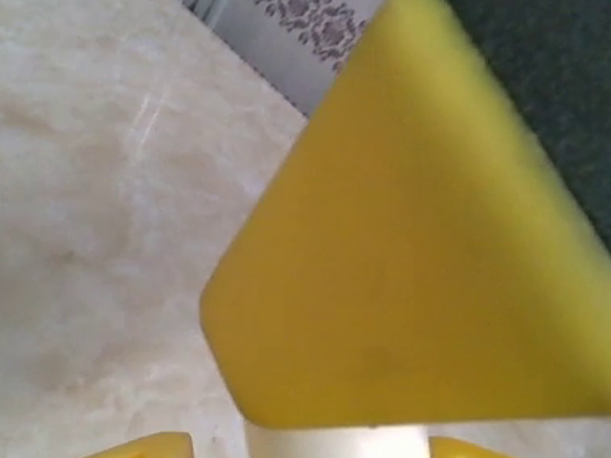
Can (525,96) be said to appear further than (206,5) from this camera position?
No

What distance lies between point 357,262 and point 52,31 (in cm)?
57.8

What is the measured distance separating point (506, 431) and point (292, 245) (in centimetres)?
45.6

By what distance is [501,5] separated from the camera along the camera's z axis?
1.71 inches

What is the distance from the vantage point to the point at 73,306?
340 millimetres

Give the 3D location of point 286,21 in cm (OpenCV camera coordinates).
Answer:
(-2.4, -25.5, 78.6)

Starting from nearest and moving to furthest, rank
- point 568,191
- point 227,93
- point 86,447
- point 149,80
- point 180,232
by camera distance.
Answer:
point 568,191 < point 86,447 < point 180,232 < point 149,80 < point 227,93

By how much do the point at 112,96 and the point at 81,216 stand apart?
0.537 ft

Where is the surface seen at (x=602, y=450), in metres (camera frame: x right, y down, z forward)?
(0.241, 0.180, 0.514)

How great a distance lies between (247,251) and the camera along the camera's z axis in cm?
6.0

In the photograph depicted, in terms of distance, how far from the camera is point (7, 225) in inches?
14.06

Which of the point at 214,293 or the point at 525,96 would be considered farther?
the point at 214,293

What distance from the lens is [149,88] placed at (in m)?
0.57

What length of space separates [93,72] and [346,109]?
53.7 centimetres

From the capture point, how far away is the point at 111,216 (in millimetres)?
412

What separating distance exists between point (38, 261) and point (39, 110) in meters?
0.15

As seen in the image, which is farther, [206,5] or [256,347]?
[206,5]

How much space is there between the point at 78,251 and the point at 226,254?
334 mm

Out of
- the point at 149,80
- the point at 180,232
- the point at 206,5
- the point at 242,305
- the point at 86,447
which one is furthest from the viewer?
the point at 206,5

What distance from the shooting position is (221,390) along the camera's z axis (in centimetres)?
35.1

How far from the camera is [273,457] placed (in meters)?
0.07

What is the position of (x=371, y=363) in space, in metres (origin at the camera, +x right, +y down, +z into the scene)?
(0.006, 0.011, 0.054)

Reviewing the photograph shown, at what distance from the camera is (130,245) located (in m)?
0.40
